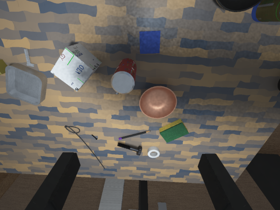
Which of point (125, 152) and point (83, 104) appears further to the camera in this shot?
point (125, 152)

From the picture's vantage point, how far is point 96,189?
2220 mm

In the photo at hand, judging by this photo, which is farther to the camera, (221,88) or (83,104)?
(83,104)

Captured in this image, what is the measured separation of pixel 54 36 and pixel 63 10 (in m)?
0.07

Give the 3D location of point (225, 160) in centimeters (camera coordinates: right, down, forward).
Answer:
(38.9, 25.6, 62.5)

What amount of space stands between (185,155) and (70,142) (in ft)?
1.68

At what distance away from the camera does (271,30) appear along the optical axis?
0.36 m

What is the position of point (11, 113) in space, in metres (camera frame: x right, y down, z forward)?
(-0.487, 0.033, 0.506)

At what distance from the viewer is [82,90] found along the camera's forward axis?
17.95 inches

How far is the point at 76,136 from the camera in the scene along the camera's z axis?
0.56 meters

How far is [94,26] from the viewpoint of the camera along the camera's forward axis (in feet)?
1.19

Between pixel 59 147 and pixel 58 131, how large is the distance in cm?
9.7

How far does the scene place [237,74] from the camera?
0.42 m

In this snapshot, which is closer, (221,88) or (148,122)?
(221,88)

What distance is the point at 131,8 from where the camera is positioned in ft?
1.12

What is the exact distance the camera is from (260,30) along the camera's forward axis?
363 millimetres

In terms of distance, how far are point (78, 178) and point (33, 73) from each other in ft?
7.09
